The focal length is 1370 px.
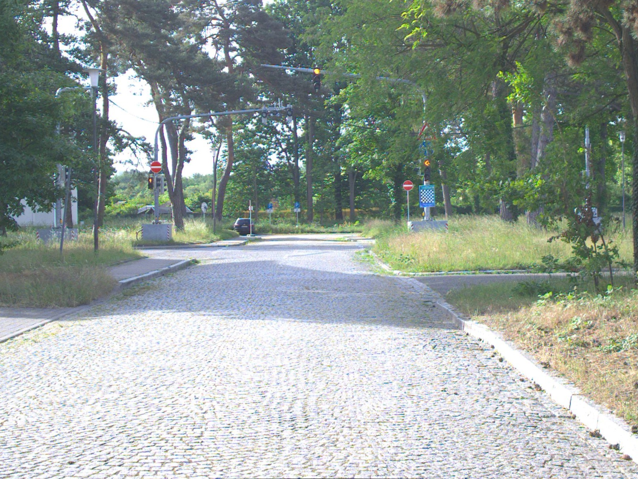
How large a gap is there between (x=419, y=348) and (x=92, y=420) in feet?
19.3

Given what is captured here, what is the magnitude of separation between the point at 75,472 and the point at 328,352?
721cm

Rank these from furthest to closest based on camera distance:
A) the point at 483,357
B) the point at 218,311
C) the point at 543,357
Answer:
the point at 218,311
the point at 483,357
the point at 543,357

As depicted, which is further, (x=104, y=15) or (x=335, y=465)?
(x=104, y=15)

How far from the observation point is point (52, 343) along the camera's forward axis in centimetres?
1726

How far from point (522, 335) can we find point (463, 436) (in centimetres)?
610

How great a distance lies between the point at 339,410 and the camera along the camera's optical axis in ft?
35.1

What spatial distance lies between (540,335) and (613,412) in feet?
16.9

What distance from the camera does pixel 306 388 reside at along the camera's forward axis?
11.9 metres

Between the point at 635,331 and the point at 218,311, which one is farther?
the point at 218,311

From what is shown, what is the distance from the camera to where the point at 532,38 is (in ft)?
81.5

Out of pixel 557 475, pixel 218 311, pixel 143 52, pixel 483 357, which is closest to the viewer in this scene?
pixel 557 475

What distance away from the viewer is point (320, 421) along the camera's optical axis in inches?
395

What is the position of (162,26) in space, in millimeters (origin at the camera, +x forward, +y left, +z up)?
(73819, 8456, 11395)

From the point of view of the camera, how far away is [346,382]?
12.4 meters

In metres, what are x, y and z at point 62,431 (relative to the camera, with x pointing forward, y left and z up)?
(9.74, 1.83, -1.36)

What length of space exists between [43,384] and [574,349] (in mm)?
5161

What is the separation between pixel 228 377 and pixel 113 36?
58.1 meters

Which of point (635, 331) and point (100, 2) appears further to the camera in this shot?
point (100, 2)

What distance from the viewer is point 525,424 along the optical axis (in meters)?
10.1

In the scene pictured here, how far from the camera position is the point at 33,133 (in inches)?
1044

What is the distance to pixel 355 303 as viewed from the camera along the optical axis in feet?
77.0

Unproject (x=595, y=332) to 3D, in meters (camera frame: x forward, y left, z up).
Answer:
(14.63, -2.97, -0.99)
